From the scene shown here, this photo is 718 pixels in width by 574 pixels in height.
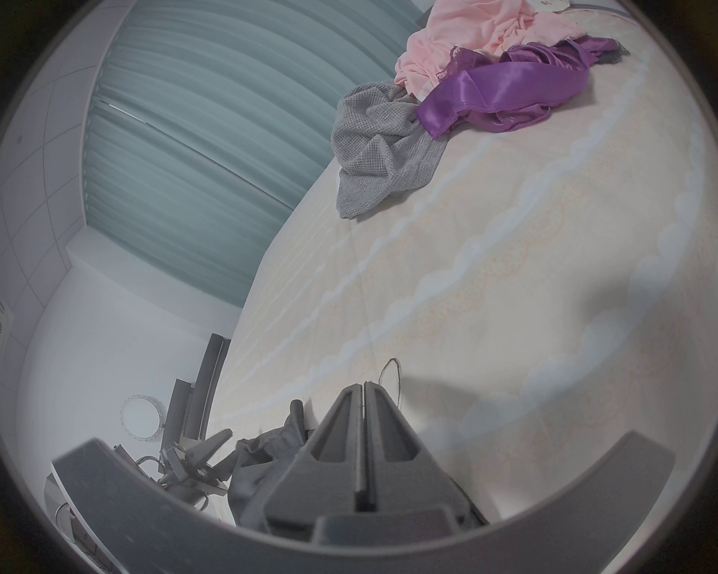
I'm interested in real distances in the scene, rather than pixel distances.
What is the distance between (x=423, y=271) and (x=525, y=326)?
0.238 feet

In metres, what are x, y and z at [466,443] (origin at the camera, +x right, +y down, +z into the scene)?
(0.047, 0.068, 0.063)

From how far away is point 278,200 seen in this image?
4.563 ft

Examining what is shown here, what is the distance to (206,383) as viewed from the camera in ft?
5.340

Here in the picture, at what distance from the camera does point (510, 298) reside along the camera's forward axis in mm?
77

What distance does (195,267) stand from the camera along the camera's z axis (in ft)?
5.821

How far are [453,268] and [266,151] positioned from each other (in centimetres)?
154.0

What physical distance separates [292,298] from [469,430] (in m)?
0.305

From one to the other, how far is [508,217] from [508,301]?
51 millimetres

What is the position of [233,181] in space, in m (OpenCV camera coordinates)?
(-0.967, -0.816, 1.223)

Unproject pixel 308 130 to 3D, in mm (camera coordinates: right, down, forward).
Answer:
(-332, -1037, 1048)

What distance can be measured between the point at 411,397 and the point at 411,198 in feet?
0.555

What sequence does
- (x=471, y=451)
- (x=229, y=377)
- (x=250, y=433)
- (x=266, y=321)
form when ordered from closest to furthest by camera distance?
(x=471, y=451) → (x=250, y=433) → (x=266, y=321) → (x=229, y=377)

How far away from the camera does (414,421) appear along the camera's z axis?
0.283 feet

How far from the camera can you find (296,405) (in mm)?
152

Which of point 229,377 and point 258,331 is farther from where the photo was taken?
point 229,377

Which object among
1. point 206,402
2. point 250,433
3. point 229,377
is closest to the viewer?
point 250,433

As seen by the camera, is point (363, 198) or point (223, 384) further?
point (223, 384)

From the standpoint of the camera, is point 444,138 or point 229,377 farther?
point 229,377

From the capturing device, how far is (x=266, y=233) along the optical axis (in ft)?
5.264

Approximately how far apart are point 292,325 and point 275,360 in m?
0.062

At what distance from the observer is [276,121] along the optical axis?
3.177 ft

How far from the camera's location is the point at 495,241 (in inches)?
3.68
